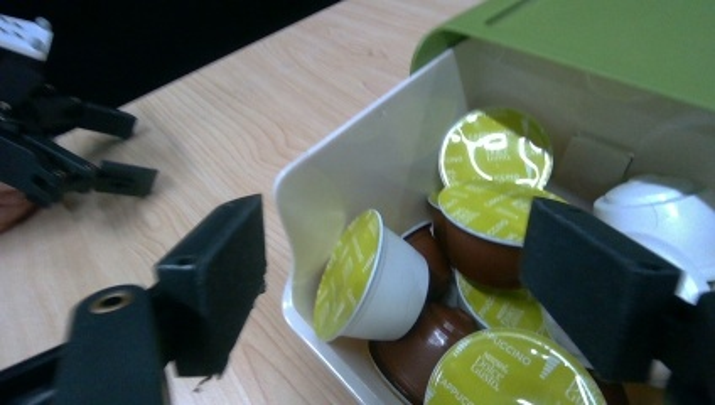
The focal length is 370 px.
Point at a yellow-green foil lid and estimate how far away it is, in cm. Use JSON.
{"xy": [505, 367], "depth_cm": 11.7}
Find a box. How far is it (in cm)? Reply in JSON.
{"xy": [589, 63], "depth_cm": 12.5}
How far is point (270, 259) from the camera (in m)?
0.24
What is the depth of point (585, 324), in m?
0.07
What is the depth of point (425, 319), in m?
0.15
